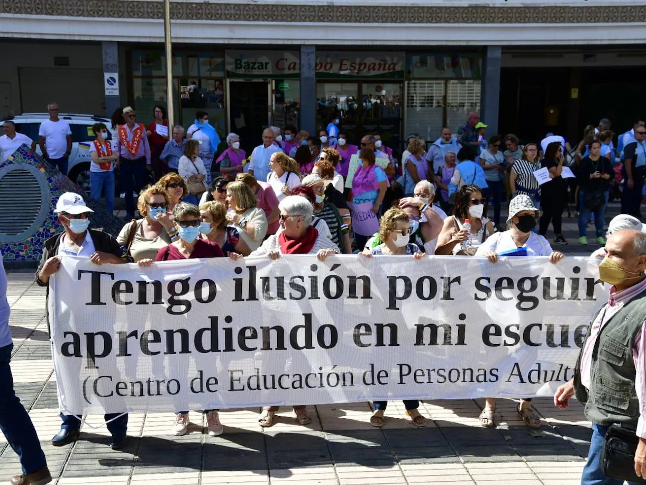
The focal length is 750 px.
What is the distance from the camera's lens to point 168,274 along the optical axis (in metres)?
5.14

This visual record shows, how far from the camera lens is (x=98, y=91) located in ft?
74.4

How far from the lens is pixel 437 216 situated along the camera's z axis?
6944mm

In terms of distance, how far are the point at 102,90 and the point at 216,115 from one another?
3.67 meters

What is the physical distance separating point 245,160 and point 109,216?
3501mm

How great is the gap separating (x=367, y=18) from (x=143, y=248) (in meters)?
14.7

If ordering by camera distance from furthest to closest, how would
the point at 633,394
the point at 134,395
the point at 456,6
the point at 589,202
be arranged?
1. the point at 456,6
2. the point at 589,202
3. the point at 134,395
4. the point at 633,394

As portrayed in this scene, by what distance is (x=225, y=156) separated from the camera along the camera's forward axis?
13766mm

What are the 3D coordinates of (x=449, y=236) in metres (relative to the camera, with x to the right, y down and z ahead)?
(1.07, -0.05, 6.31)

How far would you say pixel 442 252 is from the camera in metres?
6.31

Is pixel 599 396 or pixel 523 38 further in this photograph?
pixel 523 38

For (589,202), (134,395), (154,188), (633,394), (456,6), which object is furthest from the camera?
(456,6)

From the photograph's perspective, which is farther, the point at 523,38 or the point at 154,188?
the point at 523,38

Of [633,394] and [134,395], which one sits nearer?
[633,394]

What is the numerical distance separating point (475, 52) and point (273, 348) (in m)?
18.6

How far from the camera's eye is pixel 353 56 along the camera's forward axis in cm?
2193

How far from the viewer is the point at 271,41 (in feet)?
63.0

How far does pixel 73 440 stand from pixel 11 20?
1547 cm

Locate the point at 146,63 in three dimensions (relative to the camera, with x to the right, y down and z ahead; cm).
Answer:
(-501, -510, 2140)

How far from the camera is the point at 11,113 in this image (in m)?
22.2

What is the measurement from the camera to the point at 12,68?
22.0m

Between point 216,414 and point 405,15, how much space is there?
15.8 meters

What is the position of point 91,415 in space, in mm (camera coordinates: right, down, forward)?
(-1734, 1300, 5647)
